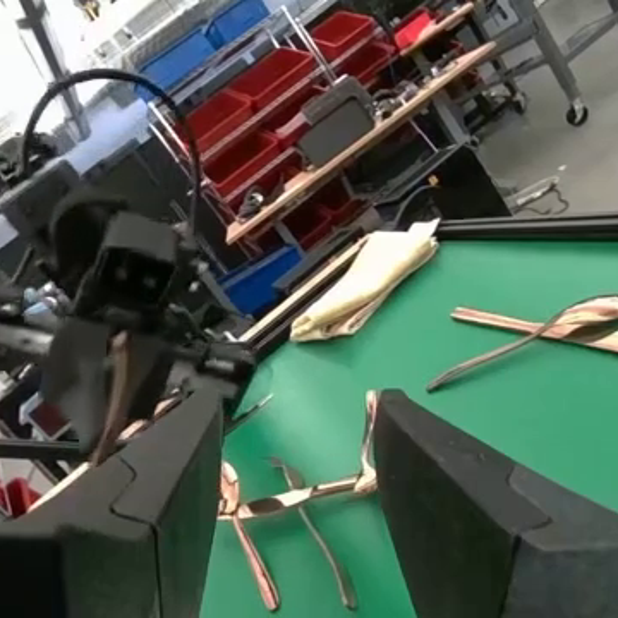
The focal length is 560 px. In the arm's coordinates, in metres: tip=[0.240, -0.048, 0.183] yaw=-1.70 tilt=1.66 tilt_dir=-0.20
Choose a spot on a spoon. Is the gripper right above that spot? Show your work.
Spoon: pixel (596, 311)
Spot straight below the gripper: below the picture
Gap right in the picture ≈ 0.151 m
Gap up in the picture ≈ 0.273 m
Picture right, in the arm's axes = (cos(yaw), sin(yaw)) = (cos(-1.70), sin(-1.70)) = (-0.129, -0.992)
Picture up, in the arm's axes = (-sin(yaw), cos(yaw)) = (0.992, -0.129)
Move = gap right · picture right + gap up · picture up = 0.151 · (-0.129, -0.992) + 0.273 · (0.992, -0.129) = (0.251, -0.185) m
New position = tip + move = (0.240, -0.048) + (0.251, -0.185) = (0.491, -0.233) m
Distance to move = √(0.251² + (-0.185)²) = 0.312 m
Lined up (within 0.02 m)? 0.312 ≥ 0.02, so no
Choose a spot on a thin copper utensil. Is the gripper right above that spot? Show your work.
Thin copper utensil: pixel (296, 479)
Spot straight below the gripper: below the picture
Gap right in the picture ≈ -0.102 m
Gap up in the picture ≈ 0.306 m
Picture right, in the arm's axes = (cos(yaw), sin(yaw)) = (cos(-1.70), sin(-1.70)) = (-0.129, -0.992)
Picture up, in the arm's axes = (-sin(yaw), cos(yaw)) = (0.992, -0.129)
Move = gap right · picture right + gap up · picture up = -0.102 · (-0.129, -0.992) + 0.306 · (0.992, -0.129) = (0.317, 0.062) m
New position = tip + move = (0.240, -0.048) + (0.317, 0.062) = (0.557, 0.014) m
Distance to move = √(0.317² + 0.062²) = 0.323 m
Lined up (within 0.02 m)? 0.323 ≥ 0.02, so no
